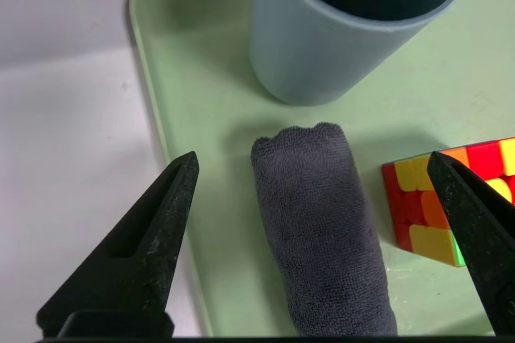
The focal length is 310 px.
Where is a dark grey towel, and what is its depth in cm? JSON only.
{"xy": [319, 223], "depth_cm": 14.1}
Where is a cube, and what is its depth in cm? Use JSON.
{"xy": [499, 160], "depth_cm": 15.4}
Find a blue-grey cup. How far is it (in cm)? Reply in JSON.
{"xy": [323, 41], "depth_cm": 10.6}
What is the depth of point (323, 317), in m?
0.139
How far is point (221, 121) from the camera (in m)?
0.187
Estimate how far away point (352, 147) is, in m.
0.198
